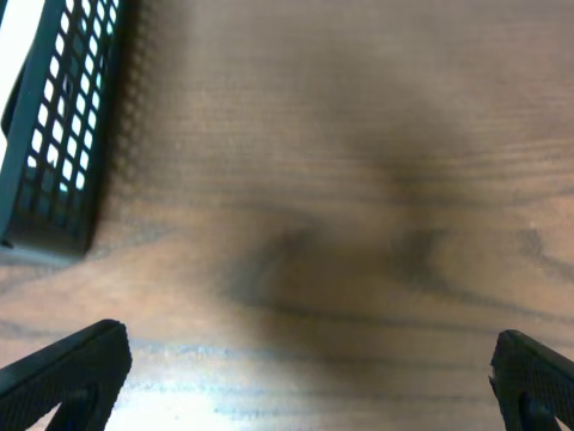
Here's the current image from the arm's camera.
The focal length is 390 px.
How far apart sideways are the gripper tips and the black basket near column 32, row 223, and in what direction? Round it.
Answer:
Approximately 11cm to the left.
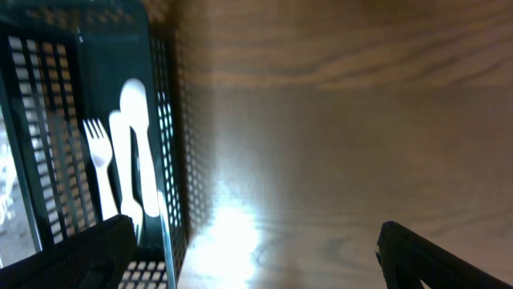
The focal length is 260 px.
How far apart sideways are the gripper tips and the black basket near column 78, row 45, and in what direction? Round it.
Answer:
Approximately 19cm to the left.
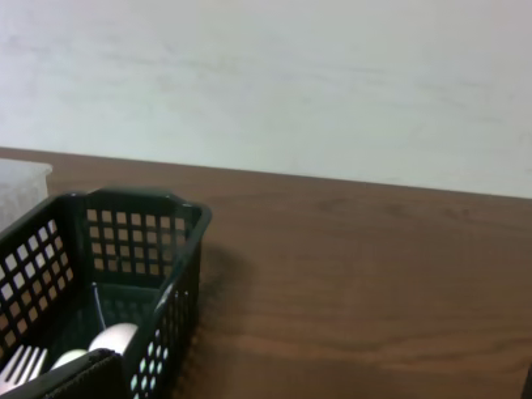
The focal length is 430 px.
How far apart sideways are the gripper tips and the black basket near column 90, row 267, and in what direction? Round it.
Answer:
Approximately 20cm to the left.
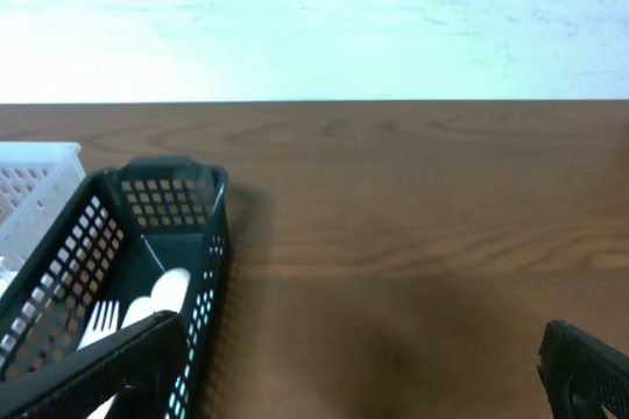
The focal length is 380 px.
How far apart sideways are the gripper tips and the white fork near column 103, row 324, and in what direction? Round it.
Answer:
Approximately 22cm to the left.
